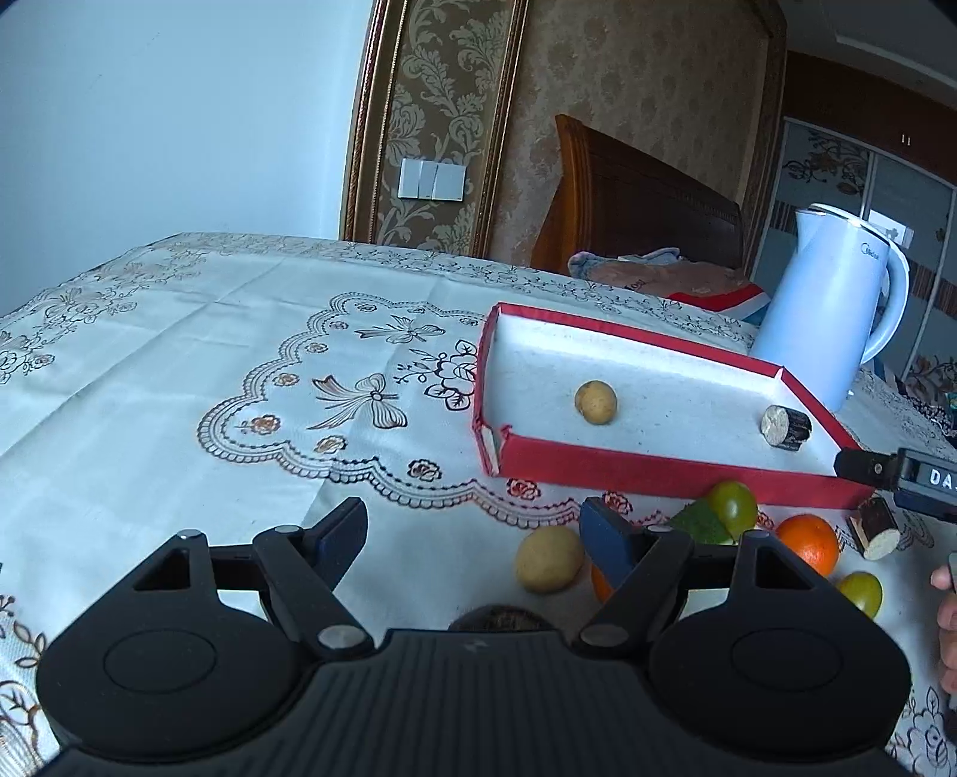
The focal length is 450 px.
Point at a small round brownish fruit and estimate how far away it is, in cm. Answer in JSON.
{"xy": [596, 400], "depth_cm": 28.6}
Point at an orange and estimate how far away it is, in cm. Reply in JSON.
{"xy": [808, 535], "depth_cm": 18.0}
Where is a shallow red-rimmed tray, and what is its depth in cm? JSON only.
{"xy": [682, 433], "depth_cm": 30.8}
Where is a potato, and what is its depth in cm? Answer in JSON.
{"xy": [549, 557], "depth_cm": 16.9}
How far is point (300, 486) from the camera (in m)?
0.204
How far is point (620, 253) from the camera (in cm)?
138.0
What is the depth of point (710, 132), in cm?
171.7
